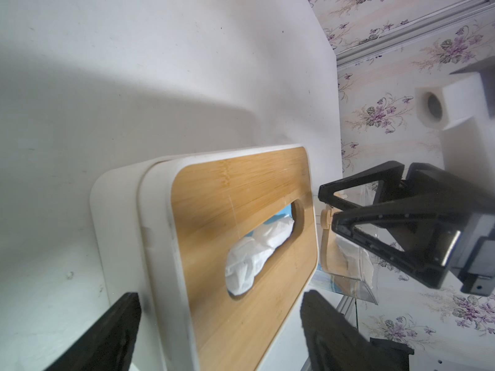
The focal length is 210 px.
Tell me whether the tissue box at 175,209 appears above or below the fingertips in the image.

above

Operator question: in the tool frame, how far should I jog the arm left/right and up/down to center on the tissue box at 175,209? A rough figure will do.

2 cm to the left / 4 cm up

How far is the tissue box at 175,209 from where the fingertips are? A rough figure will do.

about 5 cm

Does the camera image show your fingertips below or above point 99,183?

below

